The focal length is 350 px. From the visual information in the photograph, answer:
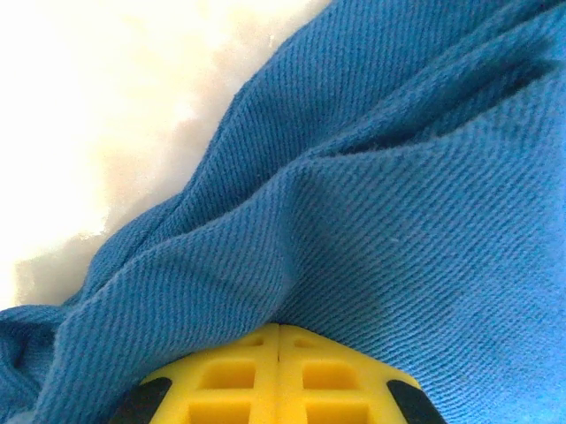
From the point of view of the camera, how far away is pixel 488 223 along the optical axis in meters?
0.07

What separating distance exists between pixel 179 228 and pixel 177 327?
0.03 metres

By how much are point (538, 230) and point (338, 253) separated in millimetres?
39

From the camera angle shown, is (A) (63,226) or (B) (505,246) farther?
(A) (63,226)

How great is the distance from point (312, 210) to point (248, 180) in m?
0.02

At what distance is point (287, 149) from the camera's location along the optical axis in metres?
0.09

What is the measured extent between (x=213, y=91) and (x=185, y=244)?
4.2cm

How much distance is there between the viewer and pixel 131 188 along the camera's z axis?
0.09m

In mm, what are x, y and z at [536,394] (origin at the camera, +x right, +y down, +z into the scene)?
(63, 43, 83)

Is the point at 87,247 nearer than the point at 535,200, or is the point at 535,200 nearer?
the point at 535,200

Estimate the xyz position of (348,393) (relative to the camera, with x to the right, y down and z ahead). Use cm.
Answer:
(1.3, 3.1, 6.0)

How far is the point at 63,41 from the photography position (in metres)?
0.08

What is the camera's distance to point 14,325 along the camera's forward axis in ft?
0.29

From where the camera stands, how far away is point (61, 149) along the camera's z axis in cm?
8.5

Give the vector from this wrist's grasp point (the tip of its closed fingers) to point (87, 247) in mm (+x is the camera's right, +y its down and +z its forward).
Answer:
(-54, -25, 3)

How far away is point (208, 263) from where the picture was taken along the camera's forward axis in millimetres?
68

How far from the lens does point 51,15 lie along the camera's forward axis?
73 millimetres

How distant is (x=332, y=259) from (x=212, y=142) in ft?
0.13

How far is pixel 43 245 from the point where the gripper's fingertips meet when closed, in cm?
6.9

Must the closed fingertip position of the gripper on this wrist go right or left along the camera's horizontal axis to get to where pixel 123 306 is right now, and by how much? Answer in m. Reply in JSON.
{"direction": "left", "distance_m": 0.028}

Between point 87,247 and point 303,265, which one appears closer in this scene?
point 303,265

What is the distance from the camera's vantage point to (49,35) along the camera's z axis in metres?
0.07

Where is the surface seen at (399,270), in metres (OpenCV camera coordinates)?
(0.024, 0.011, 0.069)
